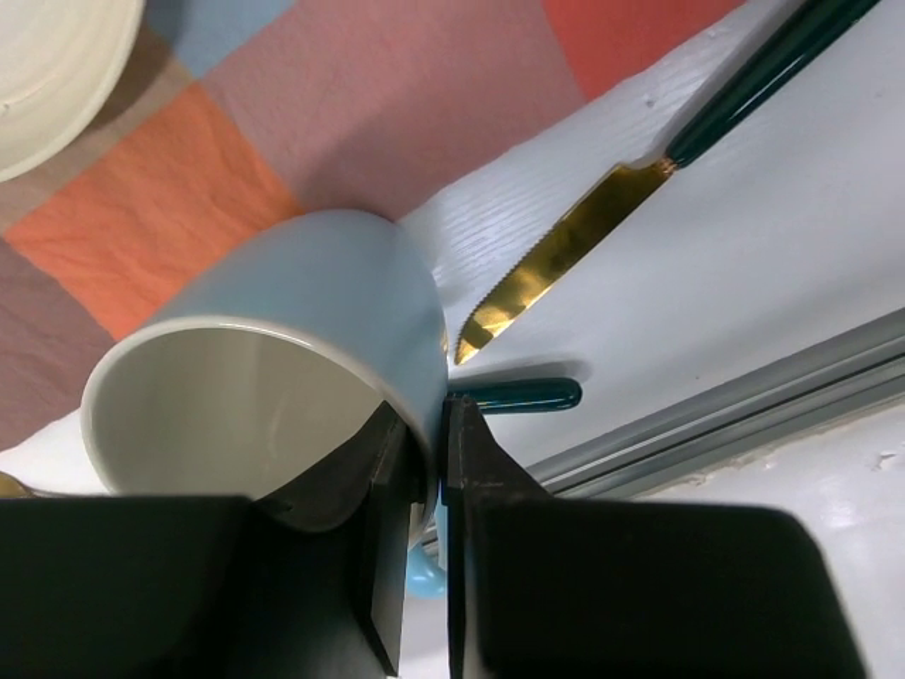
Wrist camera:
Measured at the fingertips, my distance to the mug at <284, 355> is 7.3 centimeters.
